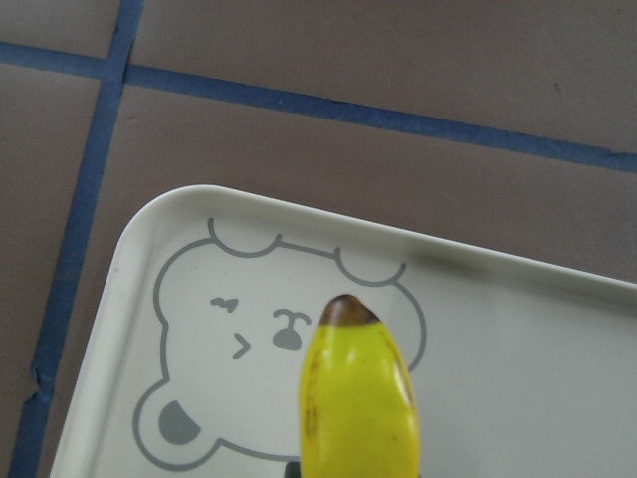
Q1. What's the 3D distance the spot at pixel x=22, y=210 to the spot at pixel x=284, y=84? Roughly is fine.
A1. 5 inches

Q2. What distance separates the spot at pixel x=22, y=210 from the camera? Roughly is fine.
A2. 7 inches

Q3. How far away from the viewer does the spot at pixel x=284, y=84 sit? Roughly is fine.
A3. 8 inches

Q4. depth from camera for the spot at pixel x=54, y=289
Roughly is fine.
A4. 7 inches

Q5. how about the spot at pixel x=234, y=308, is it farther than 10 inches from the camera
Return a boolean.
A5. false

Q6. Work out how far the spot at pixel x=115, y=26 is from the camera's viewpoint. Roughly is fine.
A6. 8 inches

